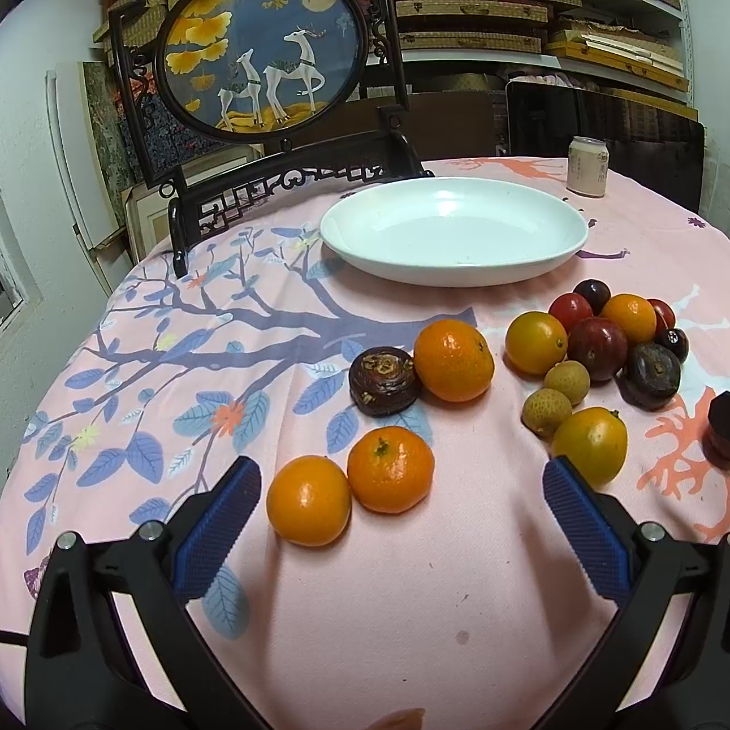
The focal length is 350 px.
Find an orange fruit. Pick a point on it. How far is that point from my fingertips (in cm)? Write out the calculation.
Where the fingertips would meet: at (399, 449), depth ≈ 13.1 cm
Orange fruit: at (389, 465), depth ≈ 13.6 cm
Forward = object depth − fingertip depth = 13.6 − 13.1 = 0.5 cm
Right of the fingertips ≈ -0.4 cm
Down from the fingertips ≈ 0.9 cm
Total distance = √(forward² + right² + down²) = √(0.5² + (-0.4)² + 0.9²) = 1.1 cm
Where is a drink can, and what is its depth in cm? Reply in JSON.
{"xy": [587, 172], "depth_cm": 40.8}
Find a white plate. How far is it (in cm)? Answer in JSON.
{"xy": [443, 230], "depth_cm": 34.4}
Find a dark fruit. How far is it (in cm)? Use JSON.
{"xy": [599, 345], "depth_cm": 17.0}
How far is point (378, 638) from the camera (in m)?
0.103
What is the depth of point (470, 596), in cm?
11.3
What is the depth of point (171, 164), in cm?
102.2
